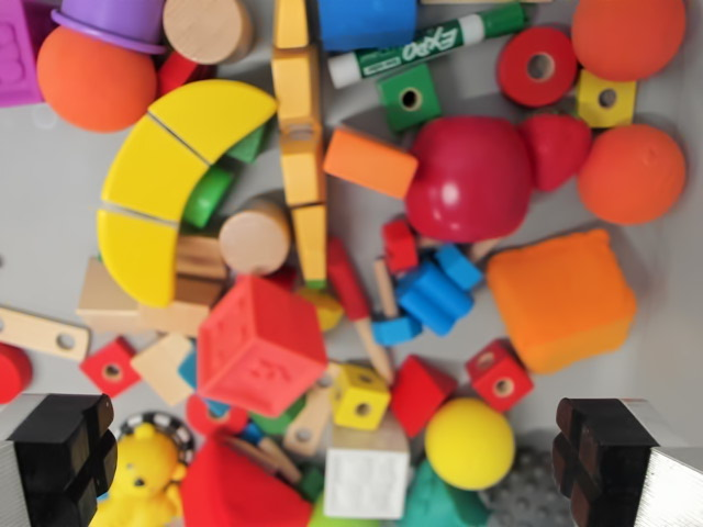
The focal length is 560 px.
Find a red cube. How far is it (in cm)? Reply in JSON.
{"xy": [261, 356], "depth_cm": 31.4}
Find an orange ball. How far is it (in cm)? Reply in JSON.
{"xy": [96, 82], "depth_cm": 28.6}
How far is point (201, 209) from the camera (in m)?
0.339
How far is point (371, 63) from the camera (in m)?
0.336
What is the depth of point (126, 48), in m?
0.293
